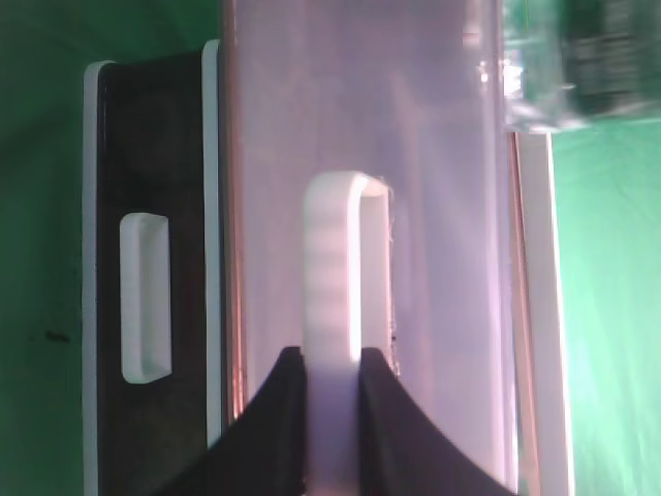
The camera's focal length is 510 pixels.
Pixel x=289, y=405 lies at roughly 0.09 m from the camera.
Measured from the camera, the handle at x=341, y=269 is 0.10 m away.
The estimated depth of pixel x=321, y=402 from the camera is 0.10 m.
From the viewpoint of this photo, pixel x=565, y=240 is 0.43 m away.
